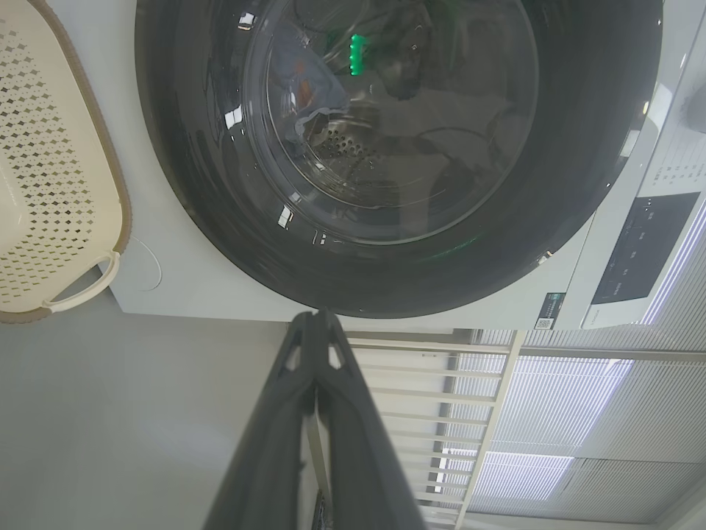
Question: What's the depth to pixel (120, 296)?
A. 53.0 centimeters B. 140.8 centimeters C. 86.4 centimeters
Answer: A. 53.0 centimeters

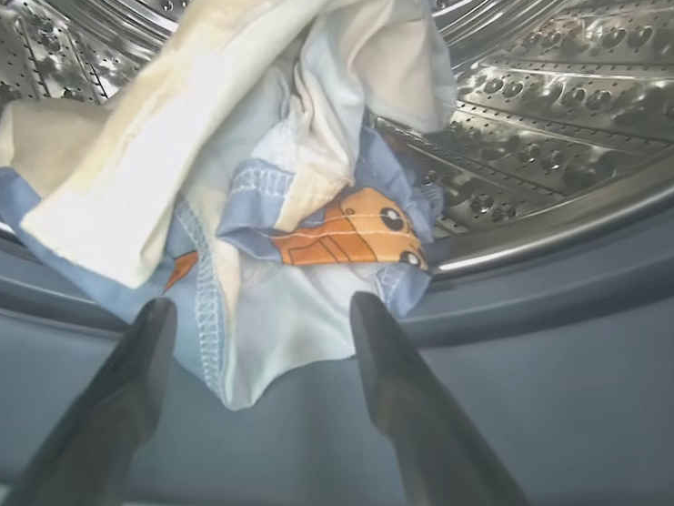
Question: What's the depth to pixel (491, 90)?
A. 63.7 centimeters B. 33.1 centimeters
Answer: B. 33.1 centimeters

